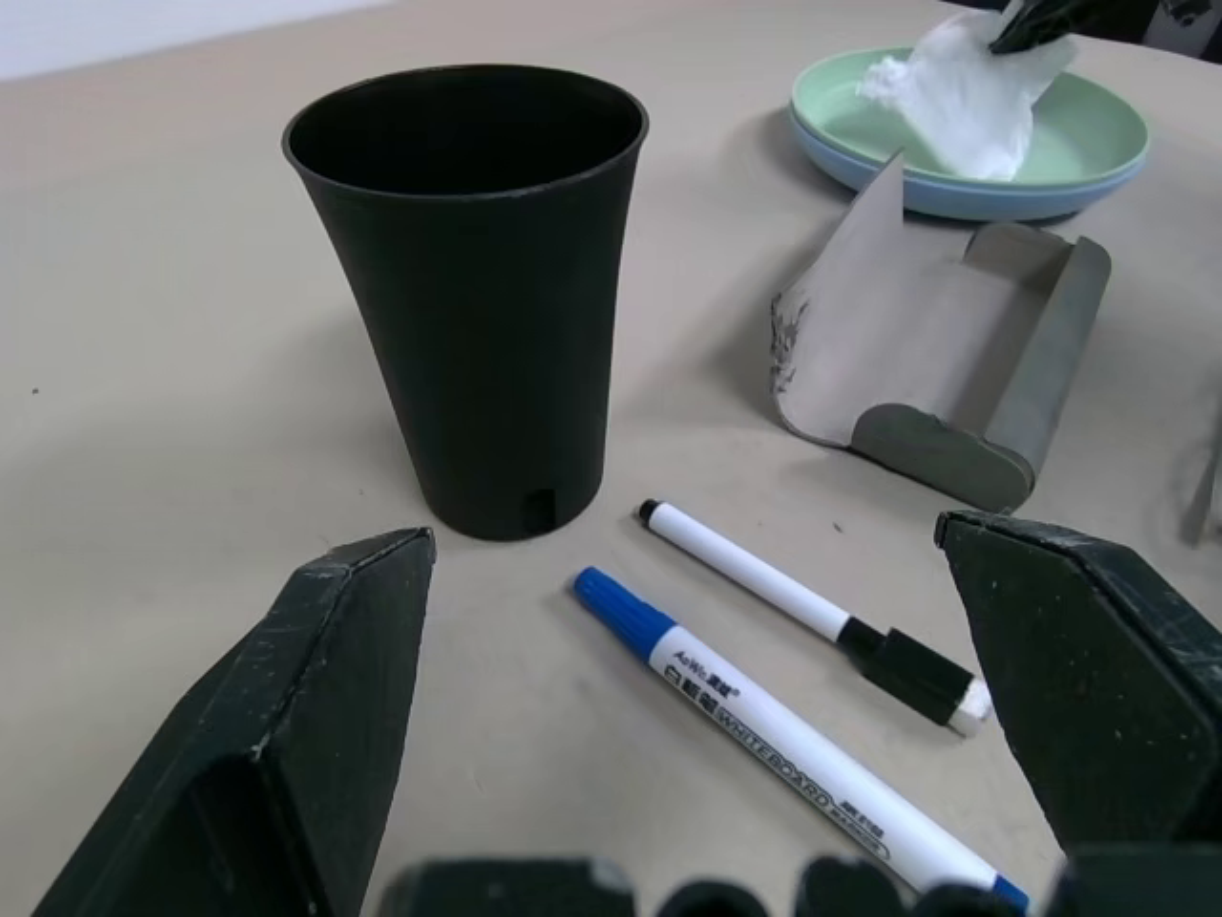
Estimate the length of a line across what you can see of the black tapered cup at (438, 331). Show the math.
True span: about 11.1 cm
Edge pixels: (419, 483), (473, 66)
Span in the image = sqrt((473 - 419)^2 + (483 - 66)^2) = 420 px
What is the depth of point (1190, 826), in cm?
6.3
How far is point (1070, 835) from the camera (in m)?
0.076
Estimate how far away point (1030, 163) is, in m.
0.392
